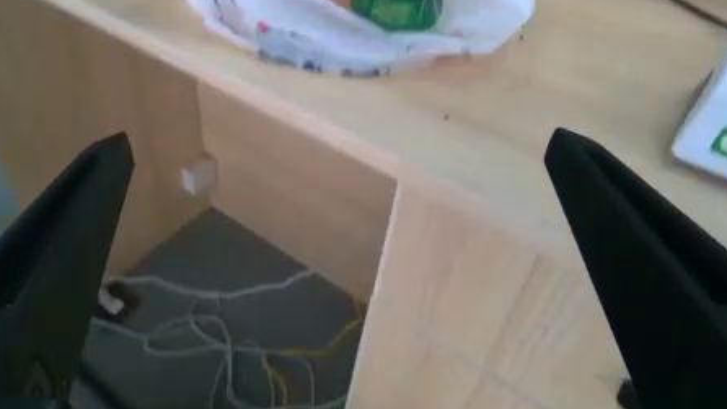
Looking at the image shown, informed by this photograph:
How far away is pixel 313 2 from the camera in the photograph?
363 millimetres

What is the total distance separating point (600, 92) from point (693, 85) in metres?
0.074

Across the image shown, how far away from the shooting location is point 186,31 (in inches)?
15.27

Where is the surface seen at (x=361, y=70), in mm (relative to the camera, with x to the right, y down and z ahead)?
(-3, -92, 365)

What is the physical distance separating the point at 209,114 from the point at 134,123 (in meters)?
0.195

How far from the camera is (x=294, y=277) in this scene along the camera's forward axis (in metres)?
1.376

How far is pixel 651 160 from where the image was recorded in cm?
34.5

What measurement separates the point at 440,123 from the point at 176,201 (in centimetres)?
118.8

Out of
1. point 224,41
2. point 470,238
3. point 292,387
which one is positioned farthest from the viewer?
point 292,387

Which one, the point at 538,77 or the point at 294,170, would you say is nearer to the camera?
the point at 538,77

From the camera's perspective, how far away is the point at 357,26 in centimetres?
35.9

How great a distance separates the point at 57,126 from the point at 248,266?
59.7cm

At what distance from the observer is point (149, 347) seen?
1239 millimetres

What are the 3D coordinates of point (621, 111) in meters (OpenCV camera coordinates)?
(0.172, -0.063, 0.375)

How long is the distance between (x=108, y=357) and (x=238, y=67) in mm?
1101

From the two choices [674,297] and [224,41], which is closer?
[674,297]

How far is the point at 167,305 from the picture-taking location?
130.7cm

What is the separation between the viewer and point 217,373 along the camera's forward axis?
1.213 meters

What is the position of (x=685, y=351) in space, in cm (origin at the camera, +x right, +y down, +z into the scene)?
(4.8, 2.2, 8.7)

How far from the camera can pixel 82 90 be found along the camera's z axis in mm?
989

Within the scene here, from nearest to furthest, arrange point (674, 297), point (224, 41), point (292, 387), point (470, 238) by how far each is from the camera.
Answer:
point (674, 297)
point (470, 238)
point (224, 41)
point (292, 387)

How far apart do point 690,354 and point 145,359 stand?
131.4cm
